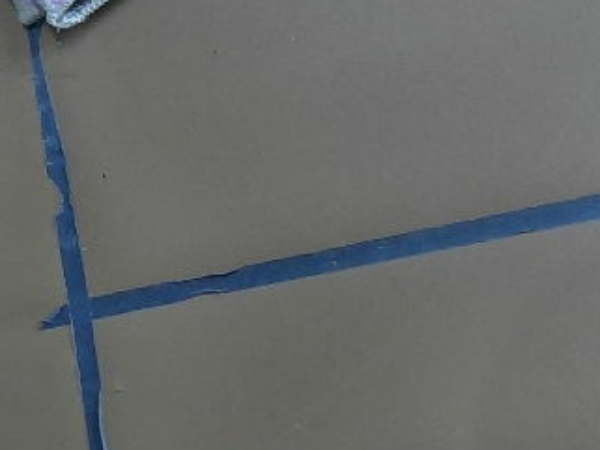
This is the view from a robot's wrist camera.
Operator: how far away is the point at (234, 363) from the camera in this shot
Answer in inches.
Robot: Depth: 14.5 in.
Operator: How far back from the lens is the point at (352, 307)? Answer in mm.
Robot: The camera is 365 mm from the point at (352, 307).
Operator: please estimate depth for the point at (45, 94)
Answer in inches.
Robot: Depth: 15.4 in.
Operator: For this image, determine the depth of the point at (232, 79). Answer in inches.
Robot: I'd say 15.1 in.
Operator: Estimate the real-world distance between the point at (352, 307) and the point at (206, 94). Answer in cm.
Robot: Approximately 11.4 cm.
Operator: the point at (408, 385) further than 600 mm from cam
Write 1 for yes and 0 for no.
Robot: 0
